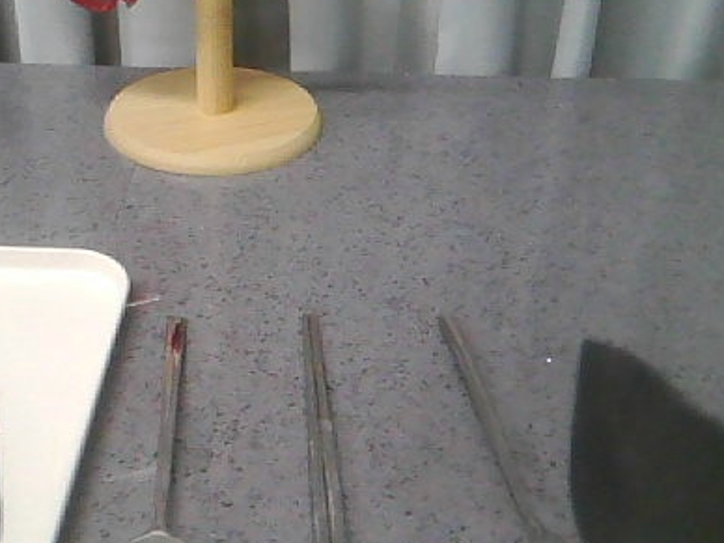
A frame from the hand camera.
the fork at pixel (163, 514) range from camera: 35.7 centimeters.
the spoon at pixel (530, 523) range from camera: 37.0 centimeters.
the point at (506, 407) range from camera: 42.0 centimeters.
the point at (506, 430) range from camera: 40.9 centimeters.
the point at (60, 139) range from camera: 59.5 centimeters.
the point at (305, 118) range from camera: 61.6 centimeters.
